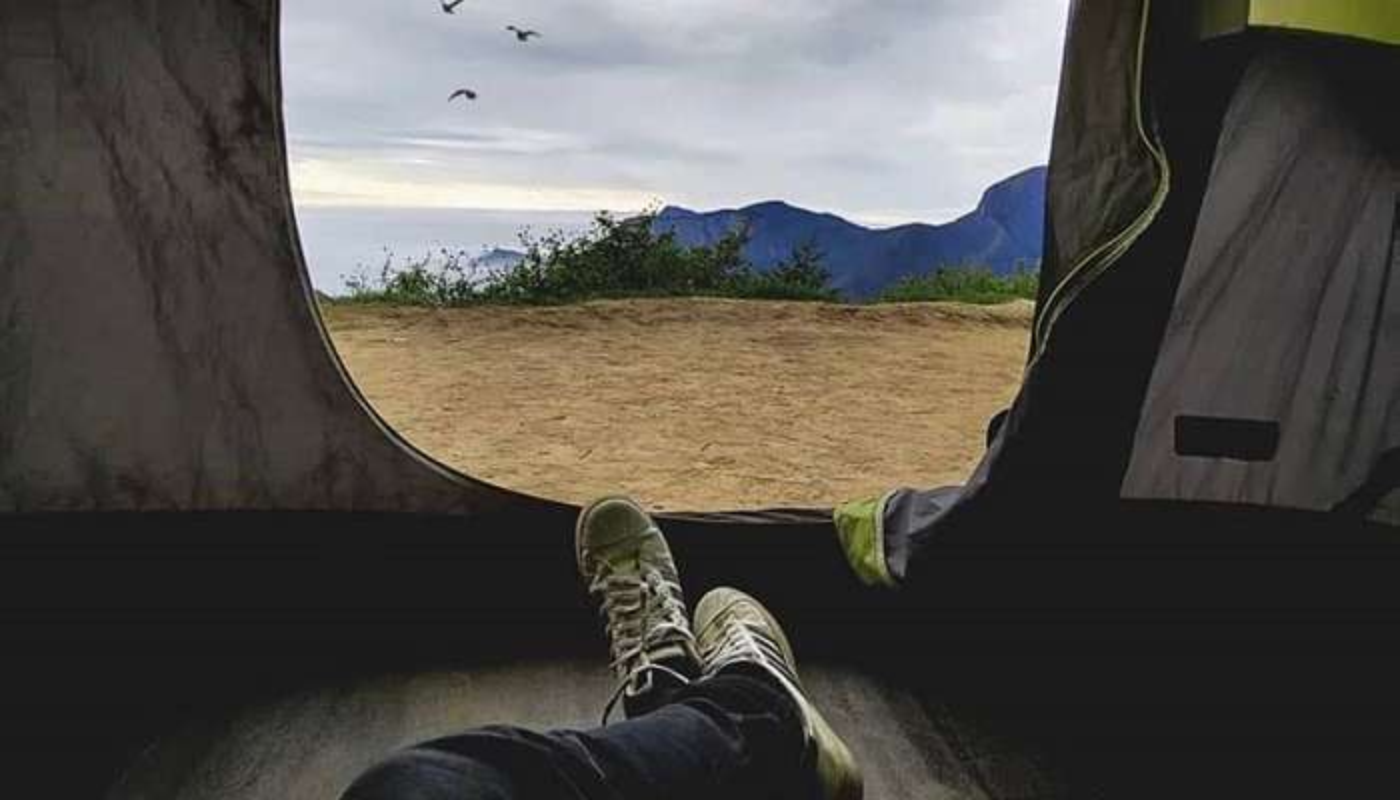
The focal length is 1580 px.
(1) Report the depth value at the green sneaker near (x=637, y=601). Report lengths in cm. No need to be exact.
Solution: 169
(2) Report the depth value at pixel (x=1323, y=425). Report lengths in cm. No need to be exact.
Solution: 176
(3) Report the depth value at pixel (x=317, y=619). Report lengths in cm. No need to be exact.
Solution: 178
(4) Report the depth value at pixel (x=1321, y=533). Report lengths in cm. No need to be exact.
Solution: 177
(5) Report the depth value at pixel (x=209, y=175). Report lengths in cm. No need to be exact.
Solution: 163
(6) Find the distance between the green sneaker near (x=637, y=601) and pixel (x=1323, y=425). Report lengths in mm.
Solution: 787
